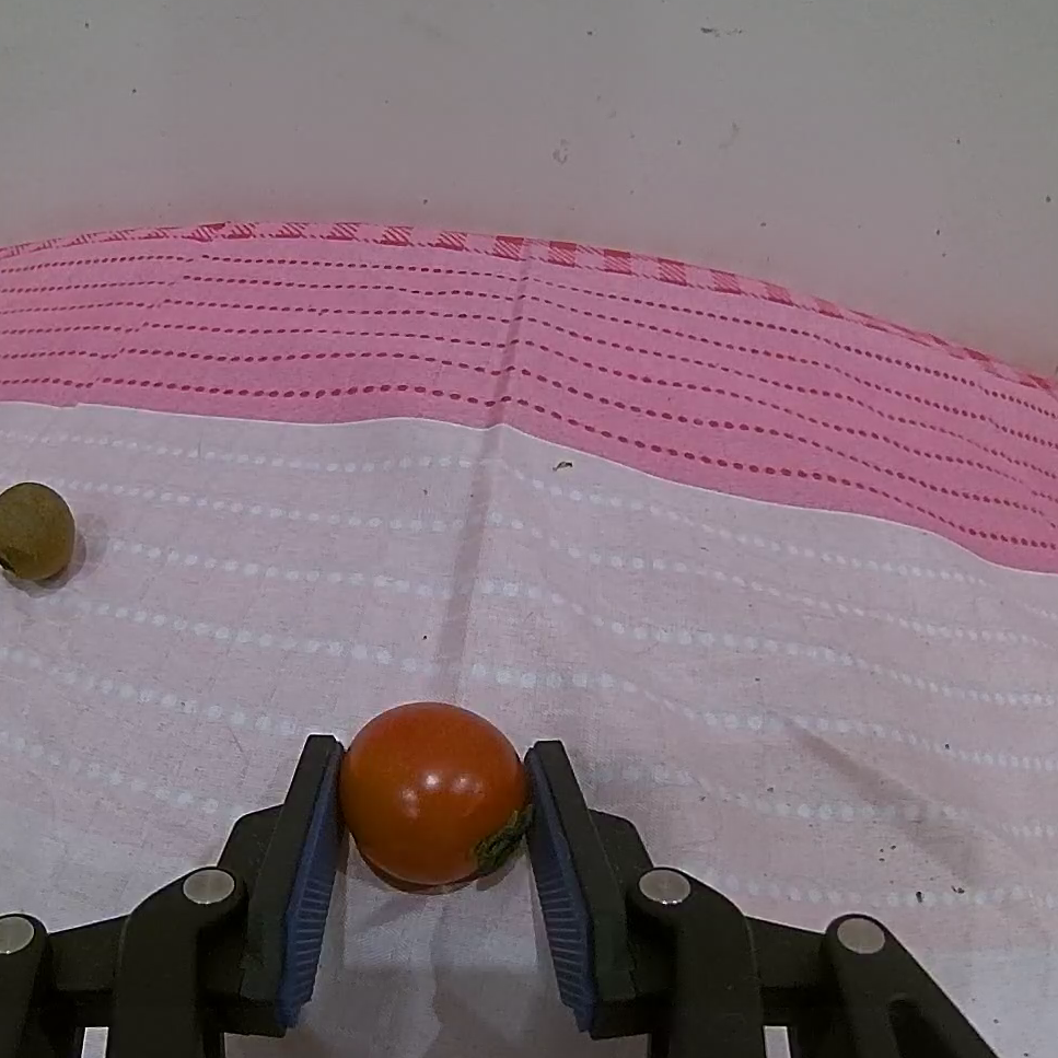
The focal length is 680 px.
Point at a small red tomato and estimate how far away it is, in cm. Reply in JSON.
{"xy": [431, 783], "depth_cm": 9.9}
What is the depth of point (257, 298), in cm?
24.7
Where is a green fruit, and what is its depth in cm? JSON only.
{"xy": [30, 527], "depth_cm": 14.5}
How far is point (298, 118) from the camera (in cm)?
25.5
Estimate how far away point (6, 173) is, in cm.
27.8
